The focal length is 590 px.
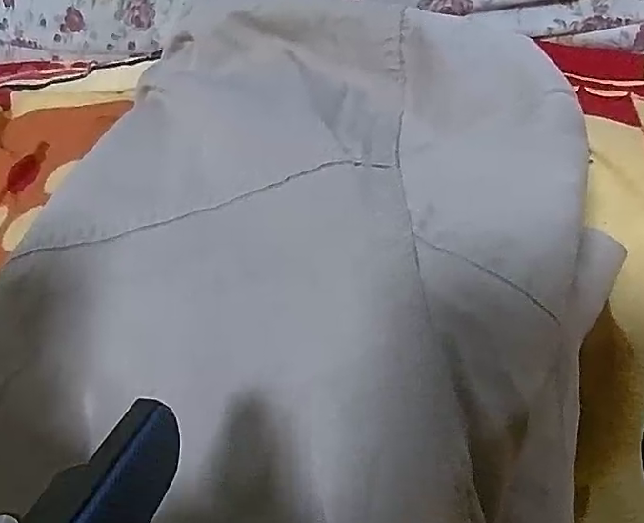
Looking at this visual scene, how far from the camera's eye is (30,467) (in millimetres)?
149

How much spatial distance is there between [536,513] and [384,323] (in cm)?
6.3

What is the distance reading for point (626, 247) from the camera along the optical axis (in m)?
0.238

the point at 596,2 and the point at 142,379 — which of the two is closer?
the point at 142,379

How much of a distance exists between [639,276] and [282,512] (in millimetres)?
185

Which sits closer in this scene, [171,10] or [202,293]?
[202,293]

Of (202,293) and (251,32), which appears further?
(251,32)

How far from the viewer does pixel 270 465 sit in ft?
0.423

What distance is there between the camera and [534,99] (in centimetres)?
18.4

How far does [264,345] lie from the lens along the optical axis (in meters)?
0.154

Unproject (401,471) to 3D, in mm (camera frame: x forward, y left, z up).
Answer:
(115, -16, -43)

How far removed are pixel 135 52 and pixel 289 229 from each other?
0.382 metres

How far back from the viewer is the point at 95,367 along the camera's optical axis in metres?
0.168

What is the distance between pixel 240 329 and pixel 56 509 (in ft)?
0.287

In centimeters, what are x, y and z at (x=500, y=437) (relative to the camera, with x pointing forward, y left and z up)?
(12.3, -3.9, -4.0)

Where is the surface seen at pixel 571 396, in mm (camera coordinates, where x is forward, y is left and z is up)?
(158, -72, -41)

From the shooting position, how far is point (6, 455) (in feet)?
0.497

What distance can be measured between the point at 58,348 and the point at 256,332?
0.228 ft

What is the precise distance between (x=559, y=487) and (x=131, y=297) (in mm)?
137

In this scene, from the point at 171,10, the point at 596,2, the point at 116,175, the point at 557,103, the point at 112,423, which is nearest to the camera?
the point at 112,423

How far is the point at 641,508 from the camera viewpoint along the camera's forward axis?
0.539 feet

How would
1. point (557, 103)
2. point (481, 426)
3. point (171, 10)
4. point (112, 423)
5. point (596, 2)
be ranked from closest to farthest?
point (481, 426), point (112, 423), point (557, 103), point (596, 2), point (171, 10)

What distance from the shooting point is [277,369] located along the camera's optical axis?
147 mm
